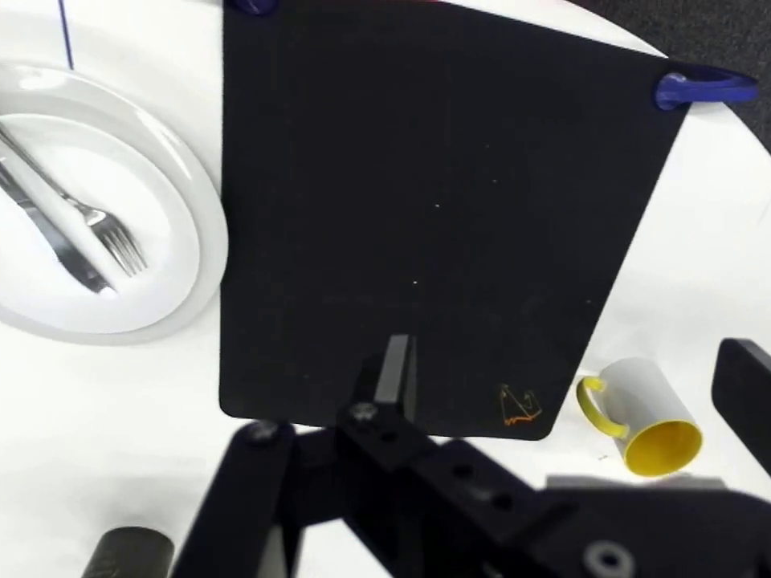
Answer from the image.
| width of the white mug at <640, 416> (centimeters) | 7.6 |
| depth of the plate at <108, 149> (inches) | 17.0 |
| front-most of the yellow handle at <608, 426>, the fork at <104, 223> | fork |
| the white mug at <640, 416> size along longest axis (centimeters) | 12.4 |
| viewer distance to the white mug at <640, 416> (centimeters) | 57.9 |
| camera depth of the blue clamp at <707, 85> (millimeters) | 471 |
